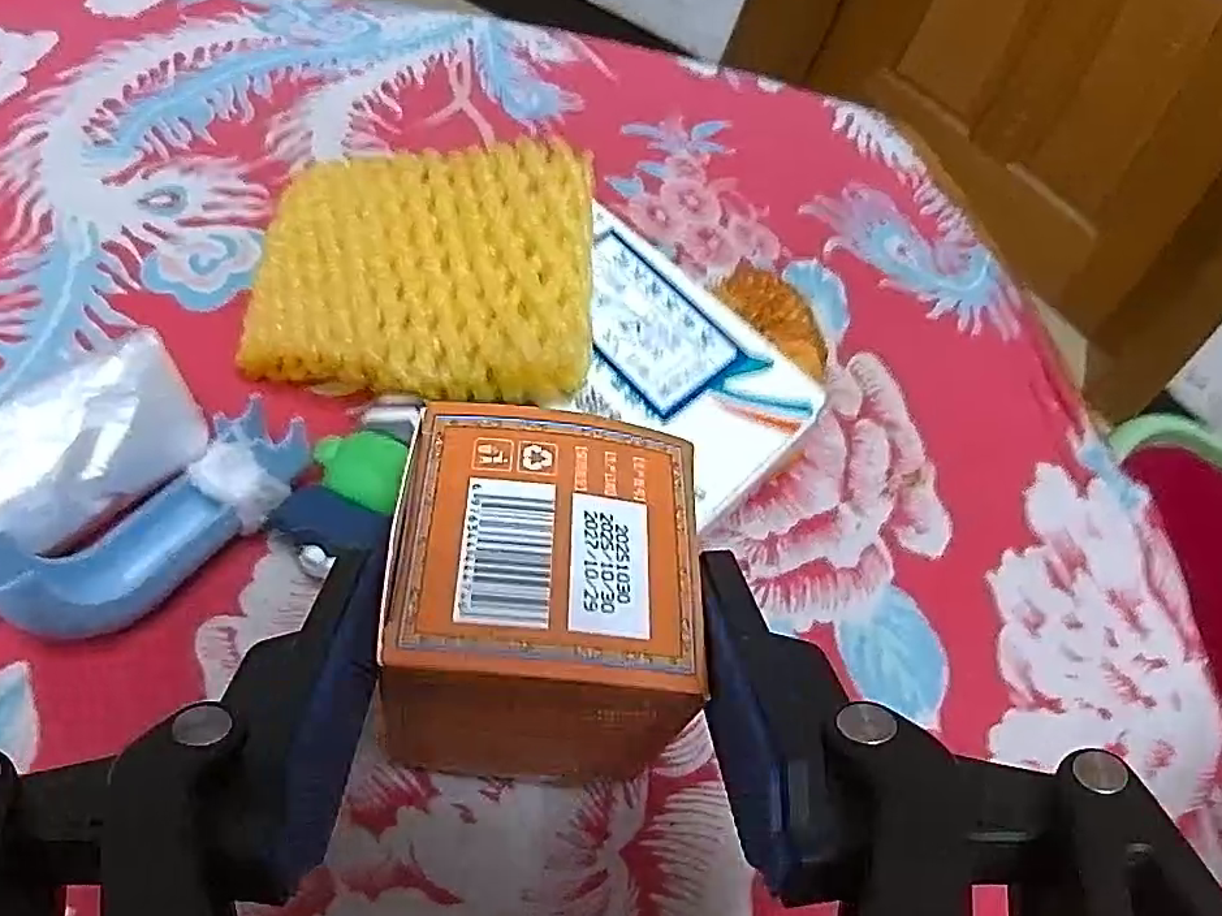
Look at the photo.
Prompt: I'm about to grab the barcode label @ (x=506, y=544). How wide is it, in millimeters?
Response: 12 millimeters

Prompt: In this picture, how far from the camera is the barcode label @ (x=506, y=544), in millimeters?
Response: 106 millimeters

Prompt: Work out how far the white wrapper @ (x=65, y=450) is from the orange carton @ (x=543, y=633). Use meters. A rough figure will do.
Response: 0.10 meters

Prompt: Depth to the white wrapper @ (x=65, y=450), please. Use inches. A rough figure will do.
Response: 5 inches

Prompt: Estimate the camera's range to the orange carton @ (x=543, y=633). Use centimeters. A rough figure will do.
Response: 10 centimeters

